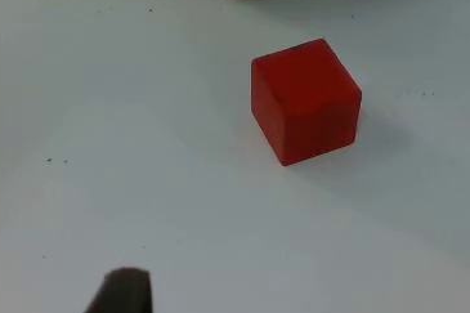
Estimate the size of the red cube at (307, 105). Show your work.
True size ≈ 6.7 cm
Edge pixels: (289, 49), (323, 153)
Size in pixels = √((323 - 289)² + (153 - 49)²) = 109 px
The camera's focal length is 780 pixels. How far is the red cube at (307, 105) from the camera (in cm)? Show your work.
Distance = focal length · true size / size in pixels = 780 · 6.7 / 109 = 47.9 cm
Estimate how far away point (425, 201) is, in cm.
45.6
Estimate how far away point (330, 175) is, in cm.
47.1
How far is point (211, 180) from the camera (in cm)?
47.4
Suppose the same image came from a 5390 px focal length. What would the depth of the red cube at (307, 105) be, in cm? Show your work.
Distance = focal length · true size / size in pixels = 5390 · 6.7 / 109 = 331.3 cm
